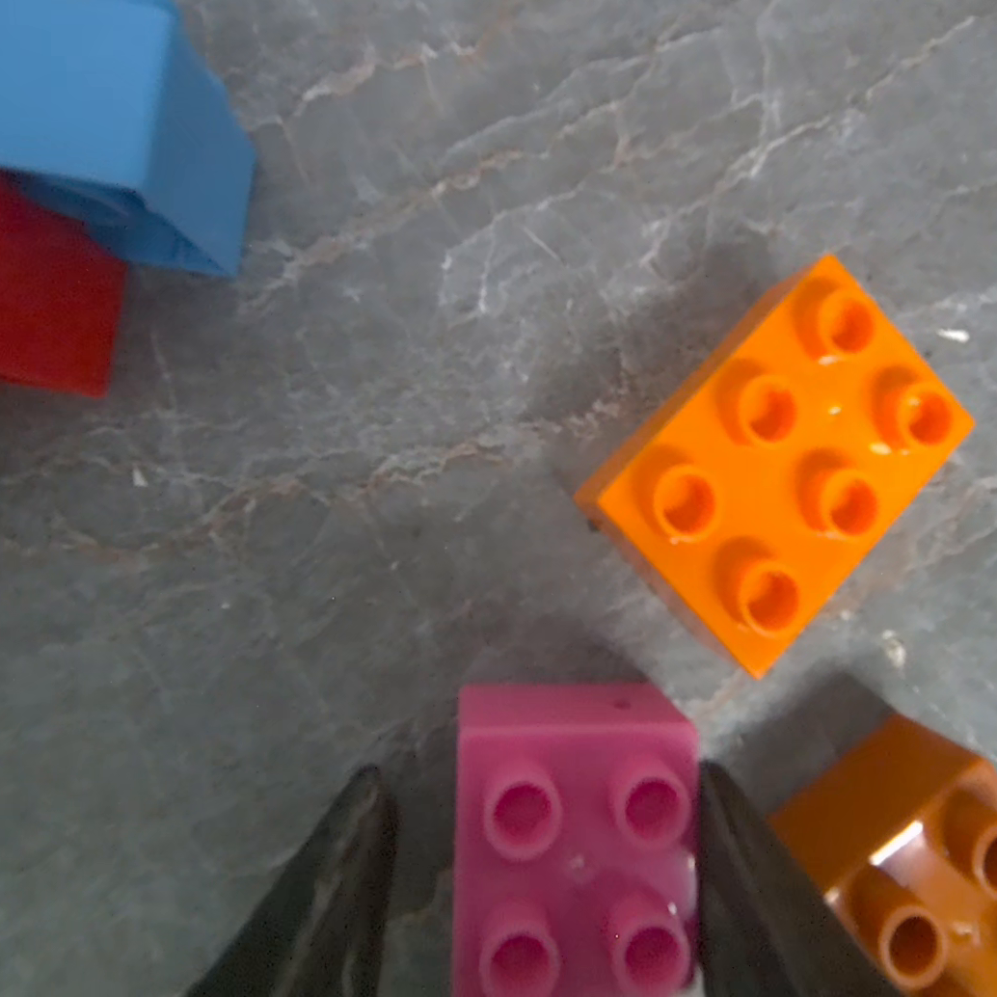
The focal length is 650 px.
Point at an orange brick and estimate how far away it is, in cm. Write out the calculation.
Location: (760, 484)
Endpoints: (665, 588), (904, 338)
Apparent size = √((904 - 665)² + (588 - 338)²) = 346 px
Real size ≈ 4.8 cm
Depth = focal length × real size / apparent size = 650 × 4.8 / 346 = 9.0 cm
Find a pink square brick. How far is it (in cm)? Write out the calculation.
Location: (579, 758)
Endpoints: (455, 840), (695, 841)
Apparent size = √((695 - 455)² + (841 - 840)²) = 240 px
Real size ≈ 3.1 cm
Depth = focal length × real size / apparent size = 650 × 3.1 / 240 = 8.4 cm
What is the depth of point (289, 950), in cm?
6.2
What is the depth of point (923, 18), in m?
0.118
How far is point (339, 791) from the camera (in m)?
0.097
